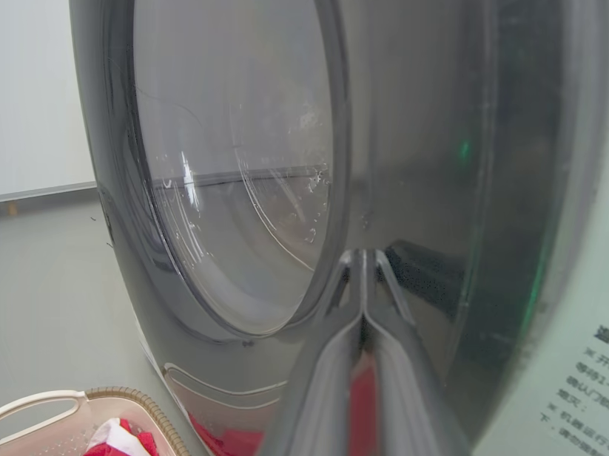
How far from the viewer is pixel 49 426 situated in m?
0.425

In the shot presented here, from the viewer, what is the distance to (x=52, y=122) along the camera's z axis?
1099 mm

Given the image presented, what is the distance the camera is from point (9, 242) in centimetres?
90.0

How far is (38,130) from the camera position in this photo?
3.572ft

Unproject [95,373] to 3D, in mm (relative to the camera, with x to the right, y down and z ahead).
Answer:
(-328, 230, 612)

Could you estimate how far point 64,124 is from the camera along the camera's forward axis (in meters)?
1.117

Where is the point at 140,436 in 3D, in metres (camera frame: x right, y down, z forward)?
(-0.182, 0.233, 0.426)

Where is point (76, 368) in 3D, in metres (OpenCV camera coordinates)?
(-0.362, 0.224, 0.619)

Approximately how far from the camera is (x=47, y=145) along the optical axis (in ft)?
3.666

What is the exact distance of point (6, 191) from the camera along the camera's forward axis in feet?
3.634

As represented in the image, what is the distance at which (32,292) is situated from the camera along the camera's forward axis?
767 millimetres

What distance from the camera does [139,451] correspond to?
412 mm
